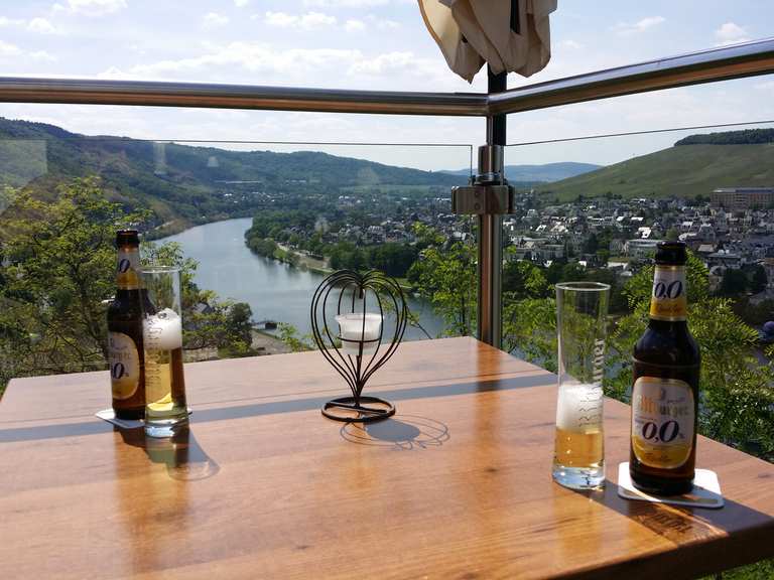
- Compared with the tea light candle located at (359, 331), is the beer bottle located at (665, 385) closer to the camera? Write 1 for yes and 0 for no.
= 1
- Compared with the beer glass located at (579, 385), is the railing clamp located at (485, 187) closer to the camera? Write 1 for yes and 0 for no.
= 0
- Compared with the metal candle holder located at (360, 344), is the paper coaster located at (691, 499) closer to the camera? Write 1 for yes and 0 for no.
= 1
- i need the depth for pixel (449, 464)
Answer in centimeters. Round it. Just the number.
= 109
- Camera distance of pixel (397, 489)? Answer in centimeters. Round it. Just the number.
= 103
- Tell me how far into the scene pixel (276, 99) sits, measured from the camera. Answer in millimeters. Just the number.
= 1539
